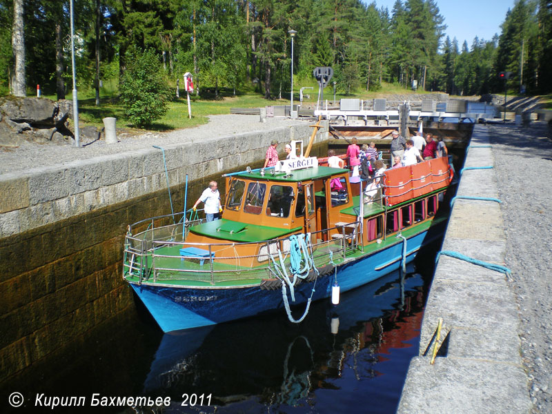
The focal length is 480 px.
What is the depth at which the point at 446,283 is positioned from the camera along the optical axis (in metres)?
5.14

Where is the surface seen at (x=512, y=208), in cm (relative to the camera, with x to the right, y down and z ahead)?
(420, 3, 858)

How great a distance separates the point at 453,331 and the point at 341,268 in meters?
6.71

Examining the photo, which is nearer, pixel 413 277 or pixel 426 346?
pixel 426 346

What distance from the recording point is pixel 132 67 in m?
18.7

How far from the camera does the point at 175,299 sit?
941cm

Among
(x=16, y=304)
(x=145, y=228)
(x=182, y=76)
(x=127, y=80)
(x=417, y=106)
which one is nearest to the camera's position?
(x=16, y=304)

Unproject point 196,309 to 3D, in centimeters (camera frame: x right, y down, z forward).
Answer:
(-159, 206, 970)

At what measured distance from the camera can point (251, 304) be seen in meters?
9.97

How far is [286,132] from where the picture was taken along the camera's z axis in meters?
22.7

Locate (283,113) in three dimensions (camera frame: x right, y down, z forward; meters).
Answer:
(0.51, -6.64, 34.31)

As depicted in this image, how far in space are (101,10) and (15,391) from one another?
126ft

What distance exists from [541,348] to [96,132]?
1510cm

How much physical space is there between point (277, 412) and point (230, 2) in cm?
4992

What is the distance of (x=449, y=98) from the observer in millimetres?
79000

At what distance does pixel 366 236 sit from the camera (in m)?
11.8

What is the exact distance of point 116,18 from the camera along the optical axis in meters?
39.8

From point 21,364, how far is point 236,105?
39.1 metres

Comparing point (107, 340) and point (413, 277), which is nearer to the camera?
point (107, 340)

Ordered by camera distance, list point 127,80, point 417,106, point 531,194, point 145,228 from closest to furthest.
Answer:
point 531,194
point 145,228
point 127,80
point 417,106

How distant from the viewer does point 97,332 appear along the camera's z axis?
9.87 meters

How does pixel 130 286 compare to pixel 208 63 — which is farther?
pixel 208 63

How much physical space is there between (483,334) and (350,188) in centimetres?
904
